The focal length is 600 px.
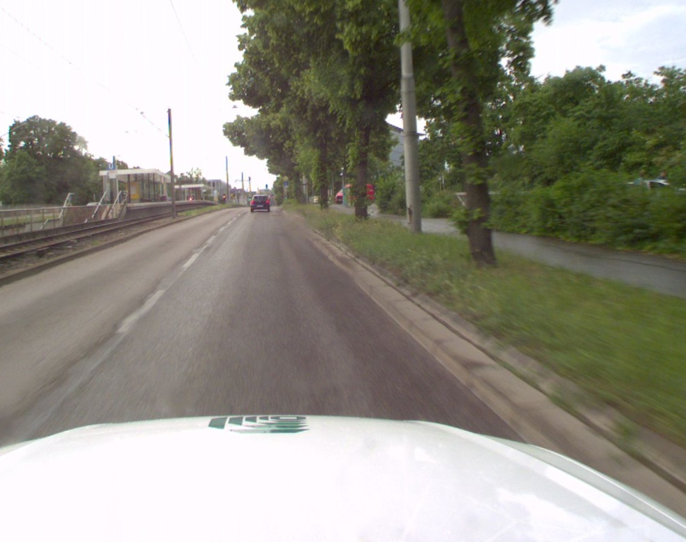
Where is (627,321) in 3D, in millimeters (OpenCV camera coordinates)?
(2528, 414, 6052)

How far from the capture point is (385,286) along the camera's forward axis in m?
9.00

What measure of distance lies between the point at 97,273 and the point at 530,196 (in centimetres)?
1237

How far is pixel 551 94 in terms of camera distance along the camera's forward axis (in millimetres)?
46434

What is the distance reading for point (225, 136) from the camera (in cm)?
4916

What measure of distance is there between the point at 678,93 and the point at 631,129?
4.59 metres

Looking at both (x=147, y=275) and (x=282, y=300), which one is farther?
(x=147, y=275)

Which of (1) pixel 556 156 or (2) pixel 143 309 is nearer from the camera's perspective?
(2) pixel 143 309

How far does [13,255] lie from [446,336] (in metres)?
14.1

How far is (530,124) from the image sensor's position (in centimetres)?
4726

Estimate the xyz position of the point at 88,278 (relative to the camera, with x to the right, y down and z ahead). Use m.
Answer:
(-4.96, 0.18, 11.04)

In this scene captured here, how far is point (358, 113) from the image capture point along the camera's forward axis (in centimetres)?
1869

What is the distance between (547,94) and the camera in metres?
46.9

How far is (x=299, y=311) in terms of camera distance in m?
8.00

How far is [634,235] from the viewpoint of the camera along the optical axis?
40.7 feet

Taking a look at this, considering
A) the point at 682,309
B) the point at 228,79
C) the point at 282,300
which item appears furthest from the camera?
the point at 228,79

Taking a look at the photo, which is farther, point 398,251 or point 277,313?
point 398,251

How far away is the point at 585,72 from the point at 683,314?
4382cm

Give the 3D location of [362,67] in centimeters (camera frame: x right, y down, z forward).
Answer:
(52, -610, 1776)

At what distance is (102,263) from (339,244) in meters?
5.79

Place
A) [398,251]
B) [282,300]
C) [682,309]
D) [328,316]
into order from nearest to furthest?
1. [682,309]
2. [328,316]
3. [282,300]
4. [398,251]

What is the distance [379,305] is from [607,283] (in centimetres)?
269

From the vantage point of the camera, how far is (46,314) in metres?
7.65
